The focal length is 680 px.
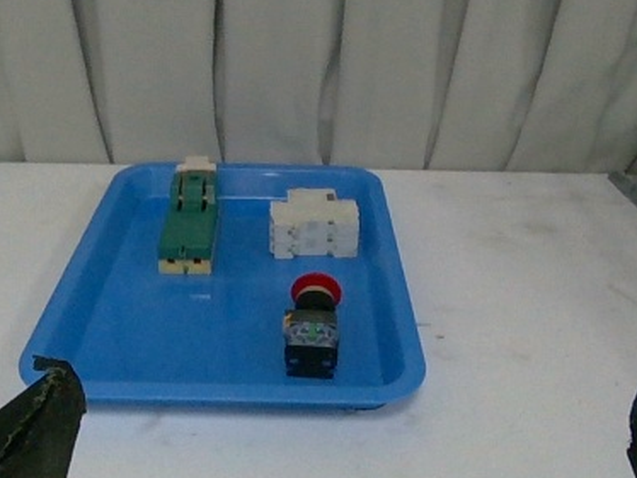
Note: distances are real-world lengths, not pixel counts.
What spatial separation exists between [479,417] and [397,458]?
68 millimetres

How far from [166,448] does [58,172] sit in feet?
1.33

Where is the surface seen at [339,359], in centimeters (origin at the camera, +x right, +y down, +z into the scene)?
(1.5, 8.6, 48.5)

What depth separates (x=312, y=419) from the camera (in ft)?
1.46

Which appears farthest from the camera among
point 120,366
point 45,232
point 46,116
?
point 46,116

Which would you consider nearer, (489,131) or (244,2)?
(244,2)

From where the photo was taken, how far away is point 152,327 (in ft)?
1.67

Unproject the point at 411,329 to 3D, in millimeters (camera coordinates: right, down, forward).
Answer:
(64, 63, 478)

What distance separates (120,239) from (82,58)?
20.0 centimetres

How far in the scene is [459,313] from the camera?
0.54 m

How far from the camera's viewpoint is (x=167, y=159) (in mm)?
734

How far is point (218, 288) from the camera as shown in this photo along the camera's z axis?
555 millimetres

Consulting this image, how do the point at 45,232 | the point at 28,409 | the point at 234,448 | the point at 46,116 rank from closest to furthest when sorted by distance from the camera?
1. the point at 28,409
2. the point at 234,448
3. the point at 45,232
4. the point at 46,116

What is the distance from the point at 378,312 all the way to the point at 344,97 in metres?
0.26

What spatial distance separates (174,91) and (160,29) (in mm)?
64

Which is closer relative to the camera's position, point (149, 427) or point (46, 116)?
point (149, 427)

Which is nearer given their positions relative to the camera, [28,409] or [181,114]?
[28,409]

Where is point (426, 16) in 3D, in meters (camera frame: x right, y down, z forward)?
(0.102, -0.211, 0.648)

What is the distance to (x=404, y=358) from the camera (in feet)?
1.48

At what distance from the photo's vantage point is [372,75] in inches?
26.83

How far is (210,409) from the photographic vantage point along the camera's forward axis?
1.464 ft

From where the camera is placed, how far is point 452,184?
0.73 meters

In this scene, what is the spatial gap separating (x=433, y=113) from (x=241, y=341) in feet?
1.14
